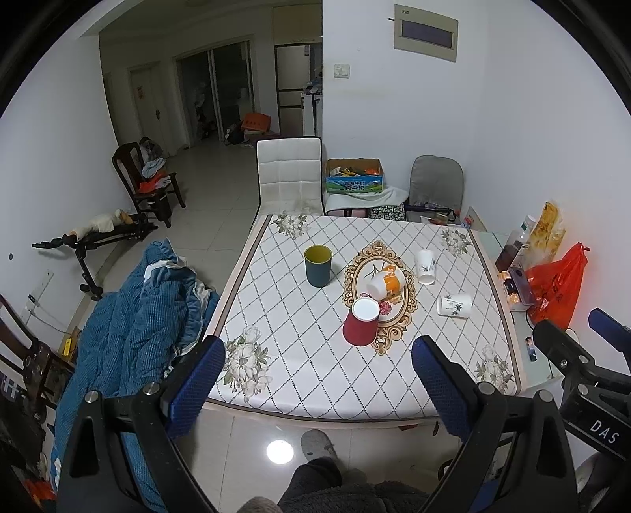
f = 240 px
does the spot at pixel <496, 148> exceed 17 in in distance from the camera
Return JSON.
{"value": true}
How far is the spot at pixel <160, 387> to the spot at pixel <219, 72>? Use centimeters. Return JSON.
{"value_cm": 492.0}
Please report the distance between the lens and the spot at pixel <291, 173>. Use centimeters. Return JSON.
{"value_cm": 142.7}
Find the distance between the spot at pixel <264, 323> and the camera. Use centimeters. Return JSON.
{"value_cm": 61.0}
